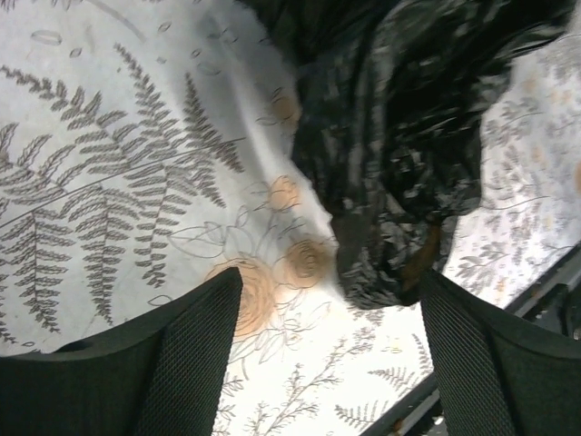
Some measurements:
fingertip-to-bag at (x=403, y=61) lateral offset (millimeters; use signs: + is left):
-26
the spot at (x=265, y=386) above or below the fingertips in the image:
below
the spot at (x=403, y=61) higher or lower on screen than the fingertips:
higher
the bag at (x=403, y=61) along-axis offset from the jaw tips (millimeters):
52
